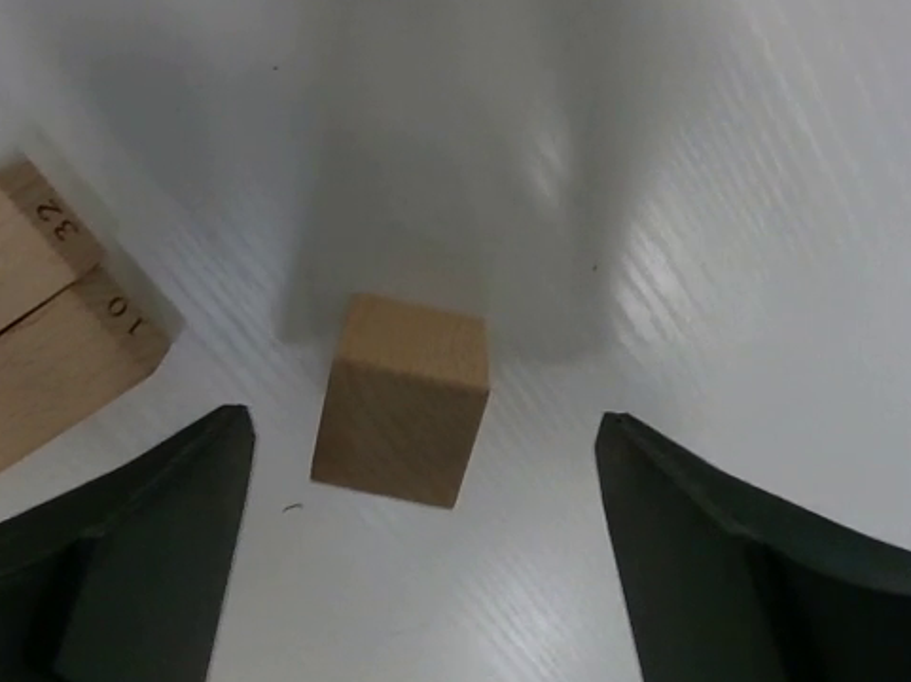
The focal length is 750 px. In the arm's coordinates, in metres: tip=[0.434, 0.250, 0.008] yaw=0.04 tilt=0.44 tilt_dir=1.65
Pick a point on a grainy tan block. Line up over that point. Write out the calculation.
Grainy tan block: at (8, 245)
Where the gripper would land: (418, 429)
Error right in the picture ≈ -0.081 m
Error up in the picture ≈ 0.035 m
Picture right, in the arm's axes = (cos(yaw), sin(yaw)) = (cos(0.04), sin(0.04)) = (0.999, 0.040)
Picture up, in the arm's axes = (-sin(yaw), cos(yaw)) = (-0.040, 0.999)
Move = error right * picture right + error up * picture up = -0.081 * (0.999, 0.040) + 0.035 * (-0.040, 0.999) = (-0.082, 0.032) m
Goal = tip + move = (0.434, 0.250) + (-0.082, 0.032) = (0.352, 0.282) m
Distance to move = sqrt((-0.082)^2 + 0.032^2) = 0.088 m
Lined up before moving (within 0.02 m)? 0.088 >= 0.02, so no
